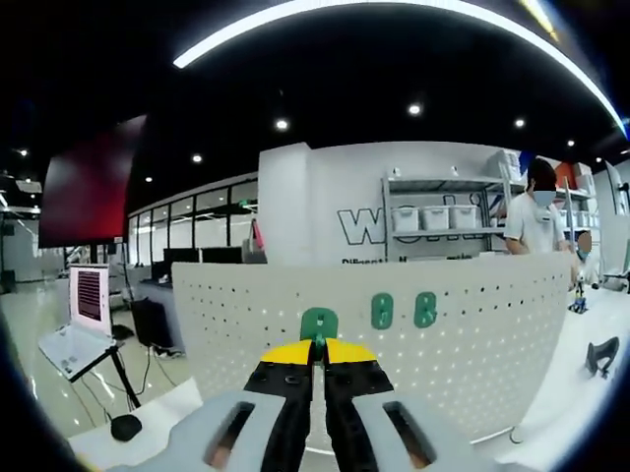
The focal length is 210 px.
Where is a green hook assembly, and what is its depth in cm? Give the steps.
Location: (318, 323)
Opposite edges: (301, 332), (336, 335)
Span in pixels = sqrt((336 - 301)^2 + (335 - 332)^2) = 35 px
Physical span: about 2.2 cm
Distance = focal length * physical span / span in pixels = 210 * 2.2 / 35 = 13.2 cm
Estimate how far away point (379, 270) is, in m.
0.226
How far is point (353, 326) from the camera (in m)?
0.233
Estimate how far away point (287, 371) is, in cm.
7.2
